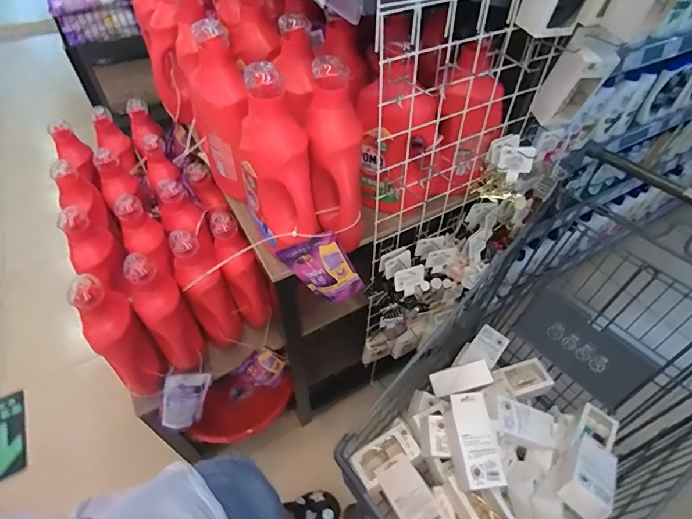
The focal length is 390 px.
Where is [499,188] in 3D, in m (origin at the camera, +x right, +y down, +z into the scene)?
(0.323, -0.151, 0.810)

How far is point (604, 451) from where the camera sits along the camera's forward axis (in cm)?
81.8

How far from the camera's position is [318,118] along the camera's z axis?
57.4 centimetres

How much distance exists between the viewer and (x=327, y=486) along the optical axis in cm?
132.4

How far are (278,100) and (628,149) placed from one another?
1344mm

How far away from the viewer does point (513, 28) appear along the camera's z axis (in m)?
0.572

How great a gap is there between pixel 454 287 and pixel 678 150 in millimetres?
1458

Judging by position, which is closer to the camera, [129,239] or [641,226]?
[129,239]

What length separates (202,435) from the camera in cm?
126.1

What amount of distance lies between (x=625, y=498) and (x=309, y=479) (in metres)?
0.926

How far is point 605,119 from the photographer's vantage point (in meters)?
1.102

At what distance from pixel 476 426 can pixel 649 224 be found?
1.783 m

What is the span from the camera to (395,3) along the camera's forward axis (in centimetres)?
46.7

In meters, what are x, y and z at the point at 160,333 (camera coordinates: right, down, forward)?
(-0.383, 0.152, 0.824)

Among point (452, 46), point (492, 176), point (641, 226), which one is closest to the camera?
point (452, 46)

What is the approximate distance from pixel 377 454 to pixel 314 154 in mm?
641

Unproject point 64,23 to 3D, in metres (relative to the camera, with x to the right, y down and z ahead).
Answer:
(-1.350, -1.134, 1.846)

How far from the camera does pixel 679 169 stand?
68.49 inches

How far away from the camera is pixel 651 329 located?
809 mm

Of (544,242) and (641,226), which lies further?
(641,226)

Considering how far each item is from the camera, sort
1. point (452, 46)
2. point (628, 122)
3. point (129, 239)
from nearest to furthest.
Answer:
point (452, 46) → point (129, 239) → point (628, 122)

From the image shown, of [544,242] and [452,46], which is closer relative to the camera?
[452,46]

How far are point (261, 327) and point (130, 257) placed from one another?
1.197 feet
